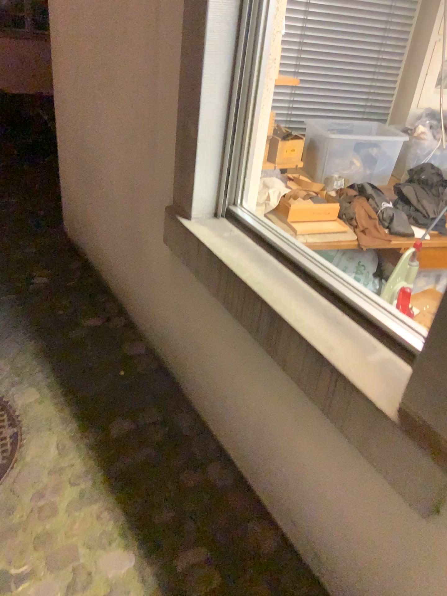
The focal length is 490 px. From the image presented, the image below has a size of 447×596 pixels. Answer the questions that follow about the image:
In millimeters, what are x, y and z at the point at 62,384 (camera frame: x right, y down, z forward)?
(-623, 361, 1925)

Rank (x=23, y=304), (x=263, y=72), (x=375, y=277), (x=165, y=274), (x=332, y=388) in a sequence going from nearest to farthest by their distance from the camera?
(x=332, y=388)
(x=263, y=72)
(x=165, y=274)
(x=23, y=304)
(x=375, y=277)

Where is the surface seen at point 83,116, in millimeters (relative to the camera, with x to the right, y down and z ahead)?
(-706, -891, 2510)

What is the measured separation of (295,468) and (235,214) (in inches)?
31.5

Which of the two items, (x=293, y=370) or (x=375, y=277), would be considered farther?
(x=375, y=277)

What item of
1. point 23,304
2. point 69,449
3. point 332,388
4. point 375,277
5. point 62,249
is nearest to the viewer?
point 332,388

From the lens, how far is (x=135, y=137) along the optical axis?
191 cm

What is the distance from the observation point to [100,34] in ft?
7.11

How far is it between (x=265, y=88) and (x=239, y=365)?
0.87 metres

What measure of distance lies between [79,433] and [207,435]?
0.44 m

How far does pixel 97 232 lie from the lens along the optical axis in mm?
2617

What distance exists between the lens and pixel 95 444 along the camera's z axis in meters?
1.65

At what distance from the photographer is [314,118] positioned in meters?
3.23

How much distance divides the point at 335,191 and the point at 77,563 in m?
2.02

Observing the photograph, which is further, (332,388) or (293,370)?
(293,370)

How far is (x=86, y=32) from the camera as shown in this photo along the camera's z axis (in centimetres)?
234

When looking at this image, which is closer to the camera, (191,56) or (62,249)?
(191,56)

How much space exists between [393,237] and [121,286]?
1.33m

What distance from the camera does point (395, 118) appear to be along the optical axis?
130 inches

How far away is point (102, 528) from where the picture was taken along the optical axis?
138 cm

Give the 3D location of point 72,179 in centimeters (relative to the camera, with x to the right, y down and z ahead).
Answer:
(-86, -64, 282)

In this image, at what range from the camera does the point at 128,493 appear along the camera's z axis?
148cm

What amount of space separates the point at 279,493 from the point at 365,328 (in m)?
0.56
